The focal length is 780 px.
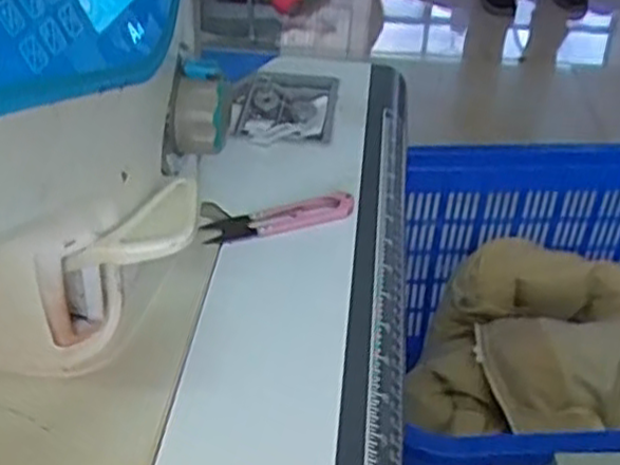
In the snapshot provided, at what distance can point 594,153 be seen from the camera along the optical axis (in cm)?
113.6

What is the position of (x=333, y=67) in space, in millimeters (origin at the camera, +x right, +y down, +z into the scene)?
(20, -143, 680)

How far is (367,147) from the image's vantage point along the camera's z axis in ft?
2.059

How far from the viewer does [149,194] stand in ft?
1.209

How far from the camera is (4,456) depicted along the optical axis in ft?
1.154

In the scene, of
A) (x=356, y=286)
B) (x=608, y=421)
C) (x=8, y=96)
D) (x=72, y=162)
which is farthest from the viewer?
(x=608, y=421)

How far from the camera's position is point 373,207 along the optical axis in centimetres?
55.6

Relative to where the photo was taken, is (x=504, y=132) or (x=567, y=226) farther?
(x=504, y=132)

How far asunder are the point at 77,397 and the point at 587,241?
103.8 cm

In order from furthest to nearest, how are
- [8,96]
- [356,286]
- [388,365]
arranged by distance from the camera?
[356,286]
[388,365]
[8,96]

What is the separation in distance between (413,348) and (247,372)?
0.902 metres

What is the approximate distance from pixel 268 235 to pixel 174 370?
0.399 ft

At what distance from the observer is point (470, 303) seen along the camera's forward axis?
122.8cm

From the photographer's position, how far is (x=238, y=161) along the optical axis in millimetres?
584

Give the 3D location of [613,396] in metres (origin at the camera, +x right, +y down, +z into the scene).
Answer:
(0.393, 0.213, 1.036)

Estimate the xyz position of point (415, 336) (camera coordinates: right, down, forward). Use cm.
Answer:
(18.1, 17.8, 134.9)

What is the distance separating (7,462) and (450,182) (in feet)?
3.022

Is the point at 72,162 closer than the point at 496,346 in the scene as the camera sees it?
Yes

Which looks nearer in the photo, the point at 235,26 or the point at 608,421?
the point at 608,421

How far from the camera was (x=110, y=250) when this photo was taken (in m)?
0.328

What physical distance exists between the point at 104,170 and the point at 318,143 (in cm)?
30.0

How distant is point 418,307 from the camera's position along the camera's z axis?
134.6 cm

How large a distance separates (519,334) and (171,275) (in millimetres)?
751
